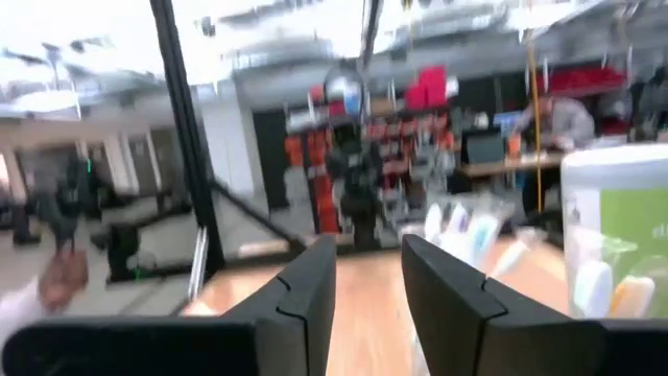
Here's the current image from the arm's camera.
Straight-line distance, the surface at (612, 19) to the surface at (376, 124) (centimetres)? 377.5 cm
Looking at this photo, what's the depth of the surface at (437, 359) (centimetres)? 7.8 cm
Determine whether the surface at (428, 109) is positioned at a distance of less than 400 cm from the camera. yes
